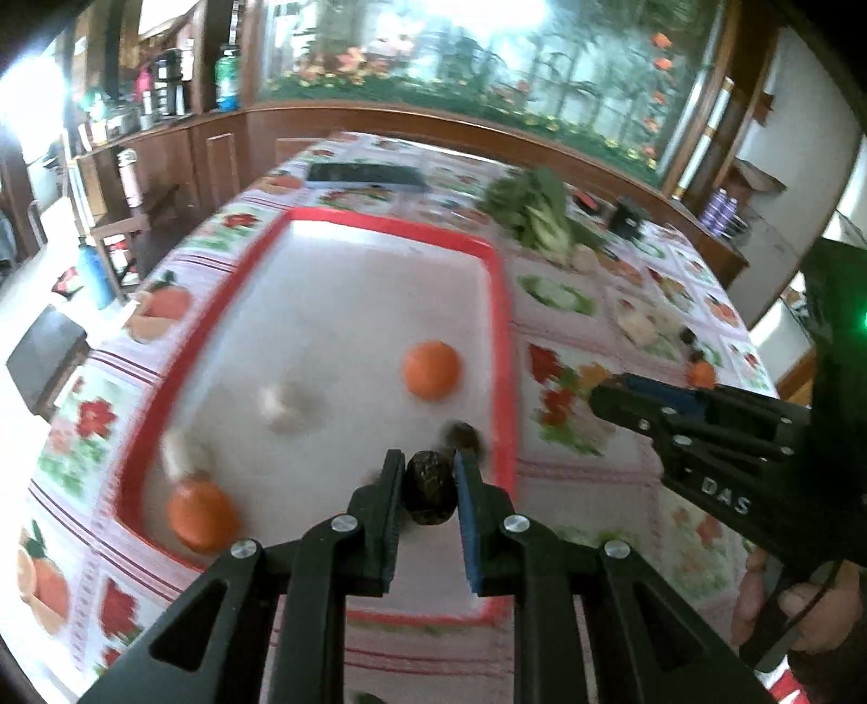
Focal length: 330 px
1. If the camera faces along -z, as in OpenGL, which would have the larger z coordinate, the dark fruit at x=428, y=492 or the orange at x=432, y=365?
The dark fruit.
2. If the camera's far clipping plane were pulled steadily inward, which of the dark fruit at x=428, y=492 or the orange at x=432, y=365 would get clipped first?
The orange.
